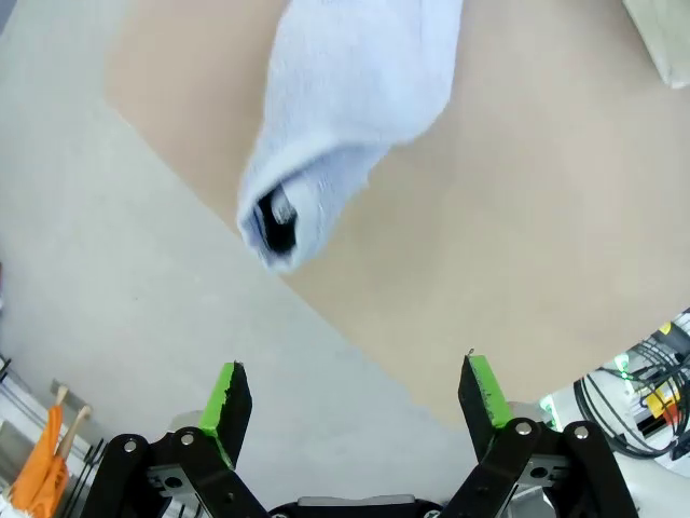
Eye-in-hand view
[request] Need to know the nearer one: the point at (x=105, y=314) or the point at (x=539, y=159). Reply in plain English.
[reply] The point at (x=539, y=159), it seems.
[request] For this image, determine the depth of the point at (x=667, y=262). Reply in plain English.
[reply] The depth is 31.1 centimeters.
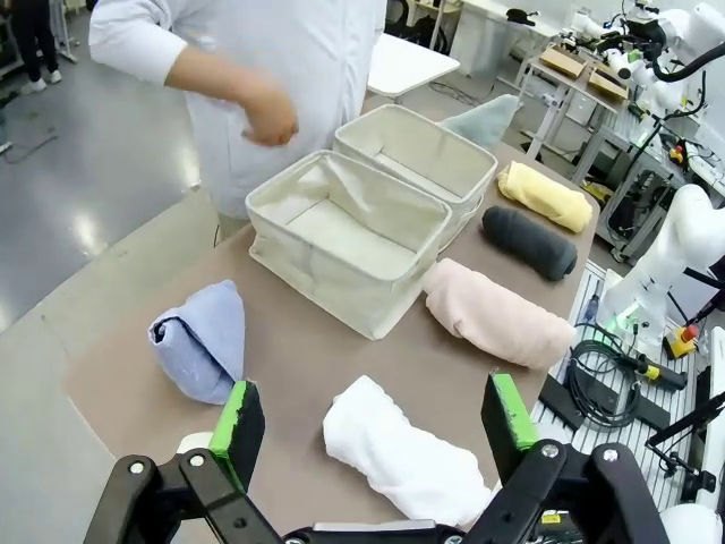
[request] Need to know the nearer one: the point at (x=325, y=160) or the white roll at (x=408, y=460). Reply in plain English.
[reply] The white roll at (x=408, y=460), it seems.
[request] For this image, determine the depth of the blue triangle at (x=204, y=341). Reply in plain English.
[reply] The depth is 44.3 centimeters.
